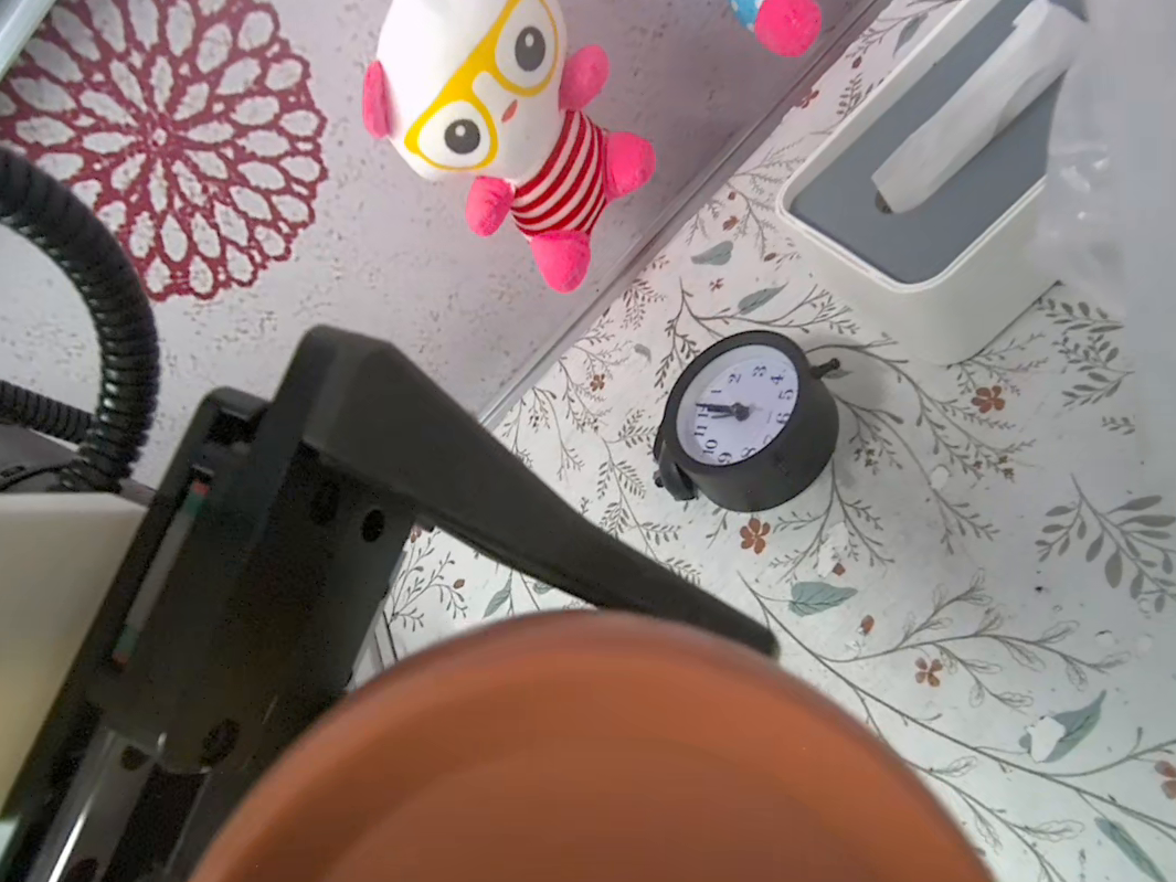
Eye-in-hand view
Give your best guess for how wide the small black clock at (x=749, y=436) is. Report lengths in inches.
3.7 in.

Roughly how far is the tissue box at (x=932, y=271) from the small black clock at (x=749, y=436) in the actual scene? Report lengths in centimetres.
10.8 cm.

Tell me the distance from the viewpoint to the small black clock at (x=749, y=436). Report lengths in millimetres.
385 mm.

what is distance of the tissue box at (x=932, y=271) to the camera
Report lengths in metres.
0.341 m.

